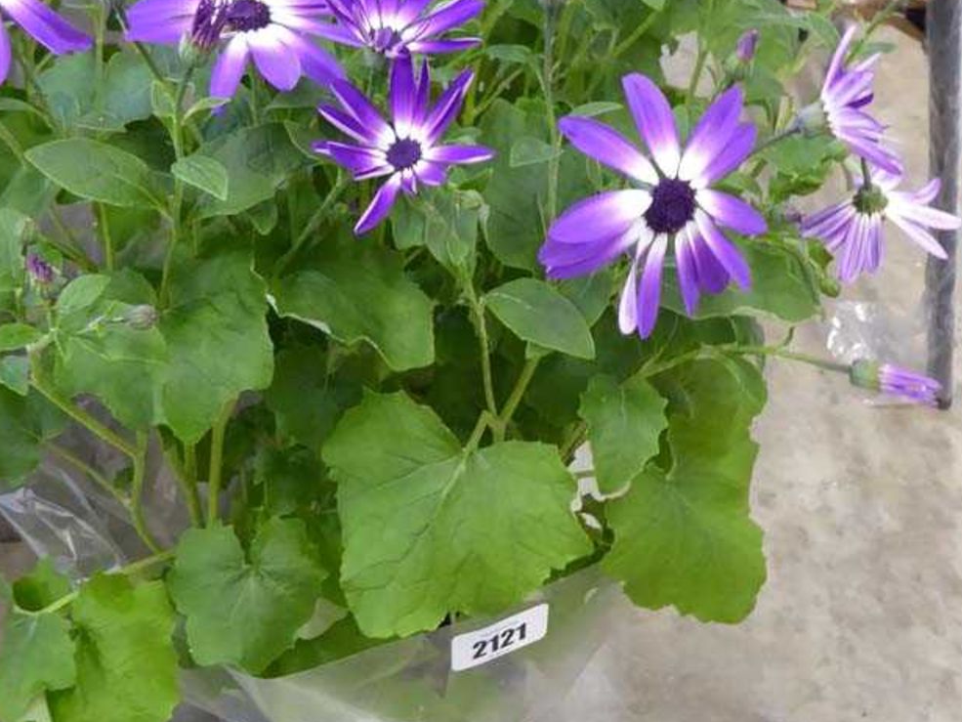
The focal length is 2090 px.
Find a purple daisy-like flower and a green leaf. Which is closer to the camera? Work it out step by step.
Purple daisy-like flower: pixel (658, 204), depth ≈ 74.0 cm
Green leaf: pixel (442, 518), depth ≈ 83.6 cm
Comparison: 74.0 < 83.6
Closer: purple daisy-like flower
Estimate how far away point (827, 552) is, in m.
1.44
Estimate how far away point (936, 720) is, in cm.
133.1
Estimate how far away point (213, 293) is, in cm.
81.3
